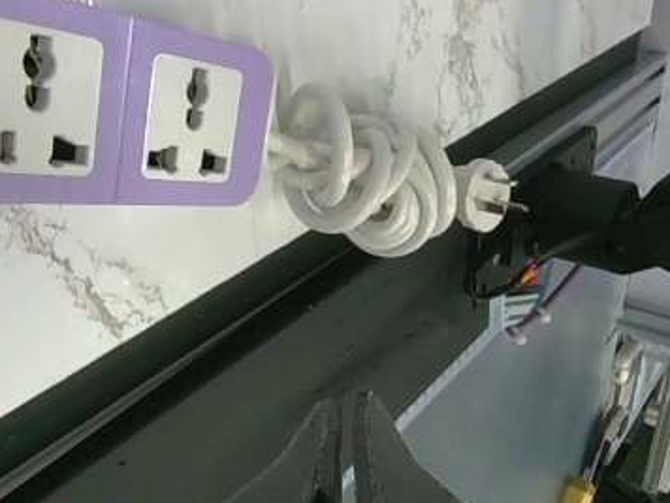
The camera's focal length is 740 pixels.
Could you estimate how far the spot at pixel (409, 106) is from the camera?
roughly 373 millimetres
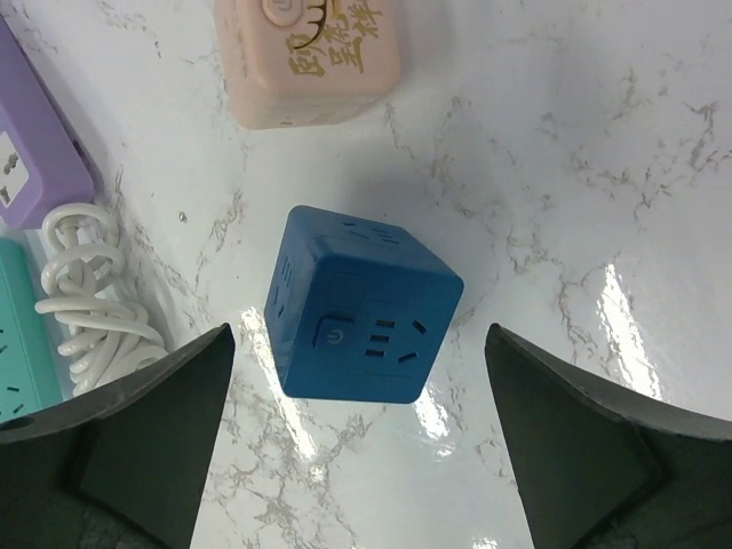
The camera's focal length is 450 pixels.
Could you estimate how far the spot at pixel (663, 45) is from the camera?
roughly 166 millimetres
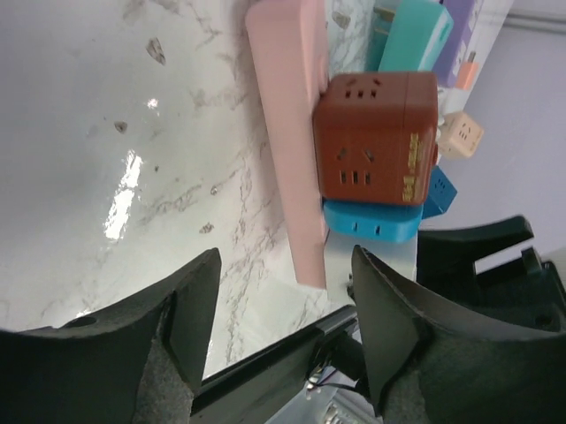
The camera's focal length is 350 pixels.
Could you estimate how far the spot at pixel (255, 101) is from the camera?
roughly 199 millimetres
